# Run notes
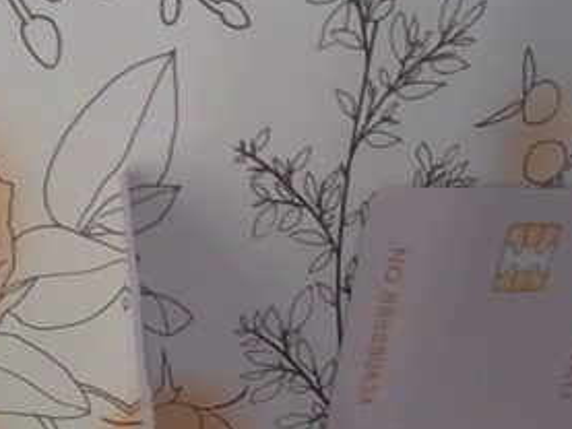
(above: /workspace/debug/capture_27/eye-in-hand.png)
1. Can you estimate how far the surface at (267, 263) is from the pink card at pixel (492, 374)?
~1.8 in
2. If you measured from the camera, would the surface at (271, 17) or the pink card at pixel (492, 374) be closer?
The surface at (271, 17)
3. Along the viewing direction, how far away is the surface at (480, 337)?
~5.5 in
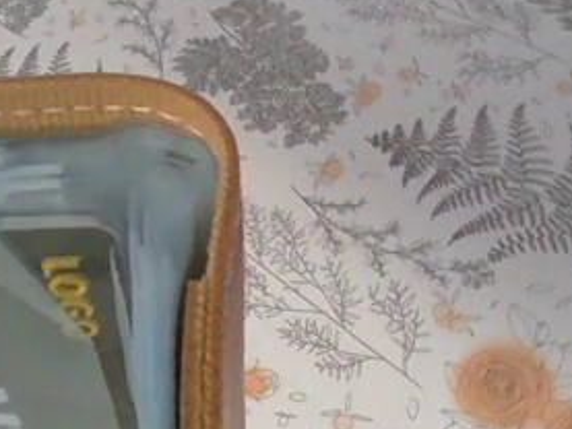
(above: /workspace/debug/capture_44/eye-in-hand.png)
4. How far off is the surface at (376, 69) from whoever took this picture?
~21.5 in
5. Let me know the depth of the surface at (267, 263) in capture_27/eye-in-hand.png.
~4.9 in
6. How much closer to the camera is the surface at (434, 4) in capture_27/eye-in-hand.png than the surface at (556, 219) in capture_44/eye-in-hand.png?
14.2 in
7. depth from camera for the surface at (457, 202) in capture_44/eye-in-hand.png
~19.2 in
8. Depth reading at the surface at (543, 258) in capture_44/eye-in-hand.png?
~18.3 in
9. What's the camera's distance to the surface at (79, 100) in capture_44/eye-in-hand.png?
~3.0 in
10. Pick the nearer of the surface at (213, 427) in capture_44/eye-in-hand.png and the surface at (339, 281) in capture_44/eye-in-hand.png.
The surface at (213, 427) in capture_44/eye-in-hand.png
